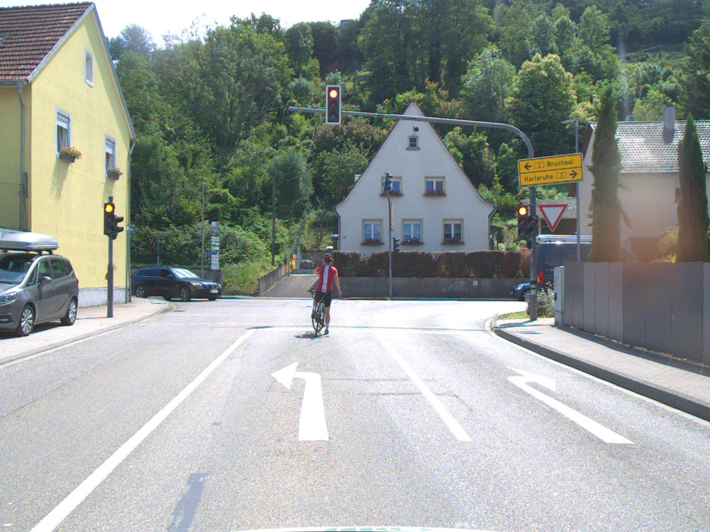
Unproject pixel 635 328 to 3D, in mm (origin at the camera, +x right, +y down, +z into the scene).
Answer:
(4980, 1052, 12870)

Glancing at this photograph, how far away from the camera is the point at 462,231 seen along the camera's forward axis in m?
46.1

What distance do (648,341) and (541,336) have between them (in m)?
2.40

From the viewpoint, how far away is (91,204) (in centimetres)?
2377

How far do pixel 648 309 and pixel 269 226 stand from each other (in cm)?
4836

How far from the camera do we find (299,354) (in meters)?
11.8

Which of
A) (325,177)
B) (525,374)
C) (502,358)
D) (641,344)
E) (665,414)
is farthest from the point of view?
(325,177)

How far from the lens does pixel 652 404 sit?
8.25 m

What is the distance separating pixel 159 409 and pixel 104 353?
5160 millimetres

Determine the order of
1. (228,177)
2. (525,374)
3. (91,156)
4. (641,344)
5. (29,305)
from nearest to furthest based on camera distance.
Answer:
(525,374) < (641,344) < (29,305) < (91,156) < (228,177)

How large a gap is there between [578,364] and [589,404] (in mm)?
3637

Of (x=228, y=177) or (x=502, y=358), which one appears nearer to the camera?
(x=502, y=358)

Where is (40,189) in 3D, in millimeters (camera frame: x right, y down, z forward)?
(-8909, -2081, 20074)

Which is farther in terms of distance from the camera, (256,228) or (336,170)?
(336,170)

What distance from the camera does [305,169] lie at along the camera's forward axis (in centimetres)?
6651

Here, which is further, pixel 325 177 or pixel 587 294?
pixel 325 177

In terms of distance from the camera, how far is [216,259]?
41.9 meters

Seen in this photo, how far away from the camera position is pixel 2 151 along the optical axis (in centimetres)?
1979

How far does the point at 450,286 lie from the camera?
40427mm

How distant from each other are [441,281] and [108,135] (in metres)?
21.0

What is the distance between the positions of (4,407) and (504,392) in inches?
220

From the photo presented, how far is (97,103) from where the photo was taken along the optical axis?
80.2 ft

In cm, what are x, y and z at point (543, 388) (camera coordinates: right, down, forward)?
(233, 145, 895)
